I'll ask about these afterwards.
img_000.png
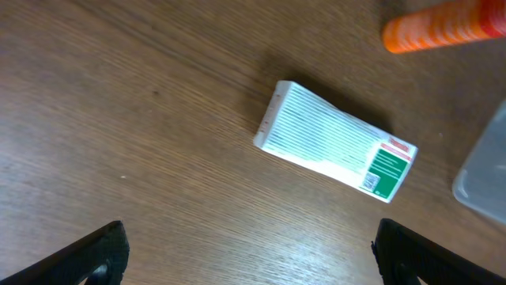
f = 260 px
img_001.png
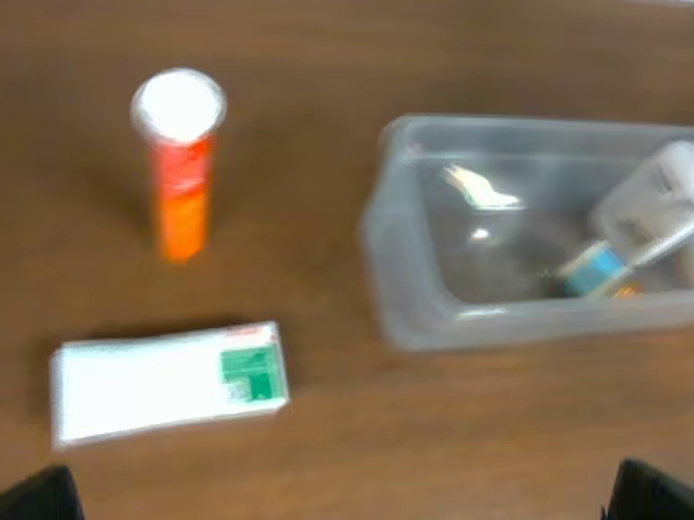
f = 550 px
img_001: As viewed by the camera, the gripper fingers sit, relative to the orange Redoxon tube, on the right.
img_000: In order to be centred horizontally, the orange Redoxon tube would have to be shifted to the left.
